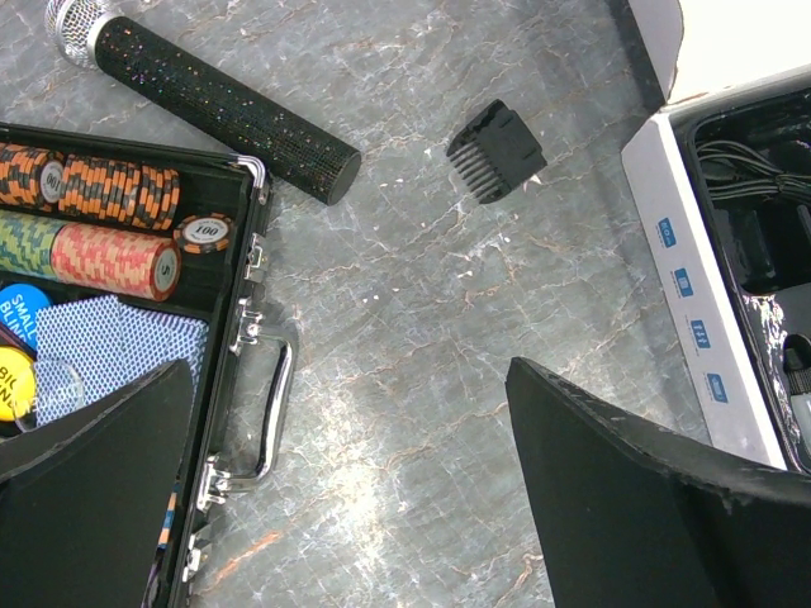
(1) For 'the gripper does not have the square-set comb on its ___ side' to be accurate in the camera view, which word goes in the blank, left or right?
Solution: Left
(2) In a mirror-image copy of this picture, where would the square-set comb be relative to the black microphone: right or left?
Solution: Left
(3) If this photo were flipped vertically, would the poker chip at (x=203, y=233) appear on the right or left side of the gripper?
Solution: Left
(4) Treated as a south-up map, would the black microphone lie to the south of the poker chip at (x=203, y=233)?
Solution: Yes
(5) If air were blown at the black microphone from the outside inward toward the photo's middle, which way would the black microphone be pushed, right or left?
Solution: Right
